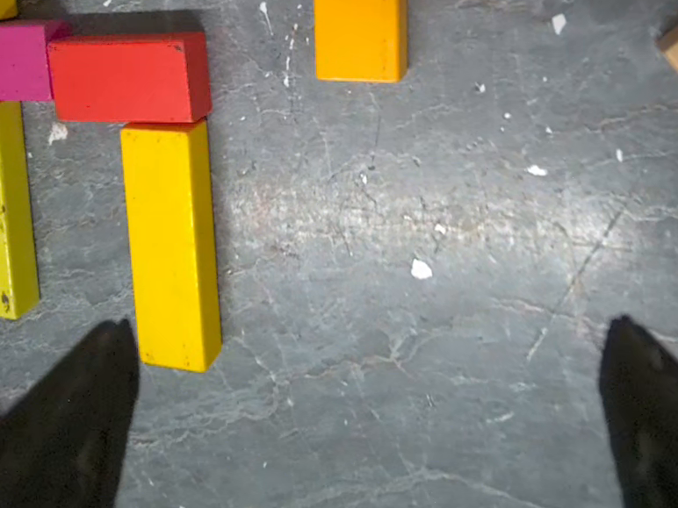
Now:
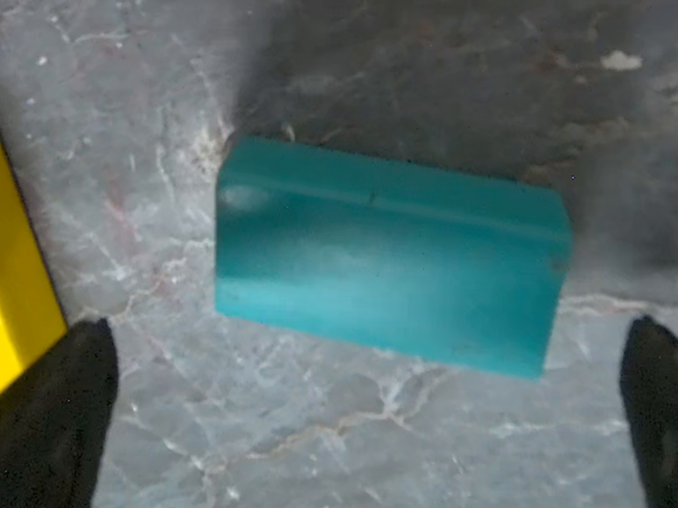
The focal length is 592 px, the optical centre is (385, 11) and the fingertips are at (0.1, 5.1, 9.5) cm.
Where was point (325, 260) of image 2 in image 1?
[372, 257]
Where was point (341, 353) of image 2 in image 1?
[371, 314]
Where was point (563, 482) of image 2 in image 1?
[489, 422]
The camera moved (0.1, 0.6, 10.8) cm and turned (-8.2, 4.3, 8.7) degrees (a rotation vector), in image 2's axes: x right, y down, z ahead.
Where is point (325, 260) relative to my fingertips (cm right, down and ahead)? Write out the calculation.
Match in image 1: (372, 257)
Lens distortion: small, but non-square pixels can throw off triangulation
Estimated depth ≈ 10.3 cm
Right of the camera ≈ -1.0 cm
Down from the camera ≈ 4.0 cm
Offset = (right, down, depth) - fingertips = (-1.0, 4.0, 10.3) - (0.1, 5.1, 9.5) = (-1.1, -1.1, 0.8) cm
If I closed now, would that point be between the fingertips? maybe
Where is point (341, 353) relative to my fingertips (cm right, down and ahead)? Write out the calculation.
Match in image 1: (371, 314)
Lens distortion: small
With the camera's turn undone = (371, 314) rotated by (8.2, -4.3, -8.7) degrees = (366, 216)
Shift in y = 216 - 353 = -137 px
Pixels from centre = 216 - 11 = 205 px
Depth = (focal length * move down - pixels from centre * move ahead) / shift = (592 * 0.6 - 205 * 10.8) / (-137) = (355.2 - 2214) / (-137) = -1858.8 / (-137) = 13.6 cm
Right of the camera ≈ -1.0 cm
Down from the camera ≈ 7.3 cm
Offset = (right, down, depth) - fingertips = (-1.0, 7.3, 13.6) - (0.1, 5.1, 9.5) = (-1.1, 2.2, 4.1) cm
If I closed now, would that point be between the fingertips? no
